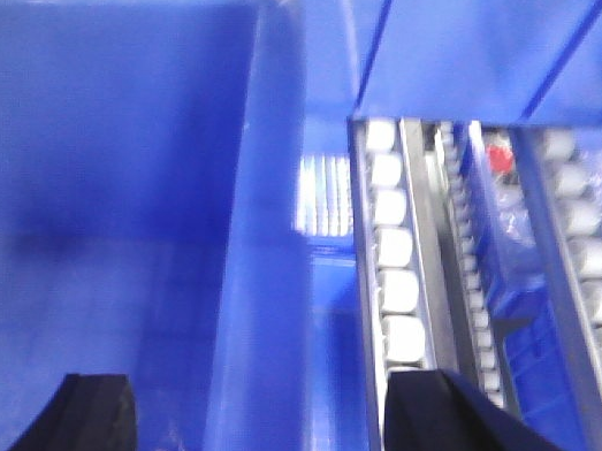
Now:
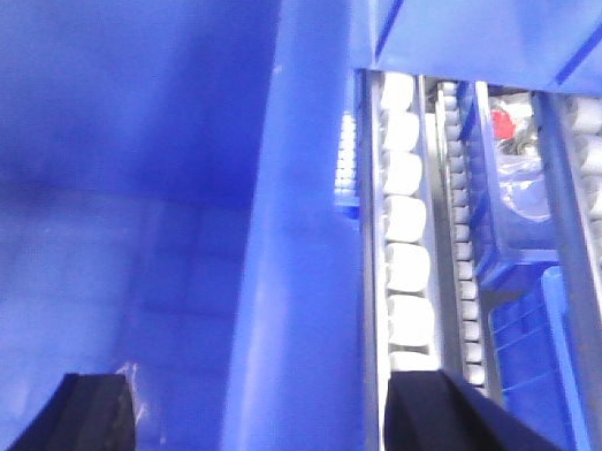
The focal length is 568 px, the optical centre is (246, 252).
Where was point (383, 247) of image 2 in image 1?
[376, 273]
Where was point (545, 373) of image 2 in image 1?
[559, 395]
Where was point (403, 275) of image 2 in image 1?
[395, 297]
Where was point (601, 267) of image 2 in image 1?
[581, 281]
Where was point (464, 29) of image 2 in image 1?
[433, 76]
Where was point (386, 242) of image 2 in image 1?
[378, 268]
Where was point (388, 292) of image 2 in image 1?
[382, 314]
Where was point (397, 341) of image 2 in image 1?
[394, 357]
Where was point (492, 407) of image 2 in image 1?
on the gripper
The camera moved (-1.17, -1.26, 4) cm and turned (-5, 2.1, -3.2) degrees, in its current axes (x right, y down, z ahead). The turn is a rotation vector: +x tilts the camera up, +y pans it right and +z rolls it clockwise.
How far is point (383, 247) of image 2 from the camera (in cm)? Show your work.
In image 1: (376, 273)
Lens distortion: small
Without the rotation = (376, 273) rotated by (5, -2.1, 3.2) degrees = (354, 230)
Disparity in x = 354 - 383 = -29 px
Pixels from centre = 354 - 246 = 108 px
Depth = (focal length * move right - pixels from centre * move ahead) / disparity = (568 * (-1.17) - 108 * 4) / (-29) = (-664.56 - 432) / (-29) = -1096.56 / (-29) = 37.8 cm
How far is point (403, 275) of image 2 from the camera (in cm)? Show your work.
In image 1: (395, 297)
Lens distortion: small
Without the rotation = (395, 297) rotated by (5, -2.1, 3.2) degrees = (371, 255)
Disparity in x = 371 - 403 = -32 px
Pixels from centre = 371 - 246 = 125 px
Depth = (focal length * move right - pixels from centre * move ahead) / disparity = (568 * (-1.17) - 125 * 4) / (-32) = (-664.56 - 500) / (-32) = -1164.56 / (-32) = 36.4 cm
